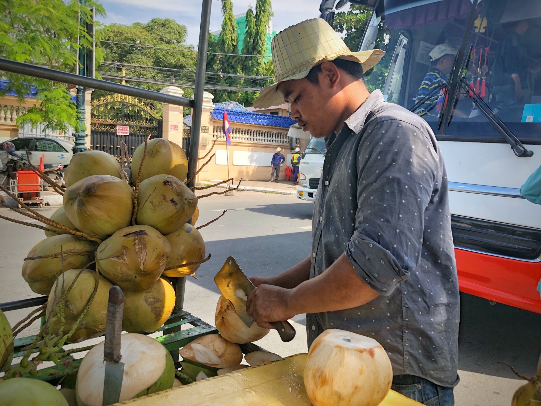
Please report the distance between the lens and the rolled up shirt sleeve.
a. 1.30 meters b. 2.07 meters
a
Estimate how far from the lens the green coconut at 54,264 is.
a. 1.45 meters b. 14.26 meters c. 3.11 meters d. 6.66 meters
a
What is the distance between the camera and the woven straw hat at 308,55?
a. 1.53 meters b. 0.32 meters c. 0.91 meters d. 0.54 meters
a
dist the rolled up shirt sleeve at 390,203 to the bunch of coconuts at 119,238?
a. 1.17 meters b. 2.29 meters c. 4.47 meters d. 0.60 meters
d
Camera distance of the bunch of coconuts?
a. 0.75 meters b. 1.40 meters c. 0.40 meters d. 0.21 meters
b
